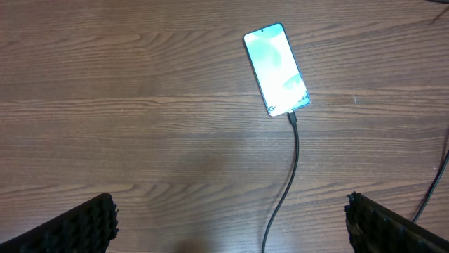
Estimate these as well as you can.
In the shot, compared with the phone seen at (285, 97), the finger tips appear lower.
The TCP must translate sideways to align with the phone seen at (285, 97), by 106 millimetres to the right.
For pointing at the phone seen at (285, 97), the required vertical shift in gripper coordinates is down.
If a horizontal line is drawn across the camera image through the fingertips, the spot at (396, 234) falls below it.
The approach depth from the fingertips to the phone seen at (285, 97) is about 311 millimetres.
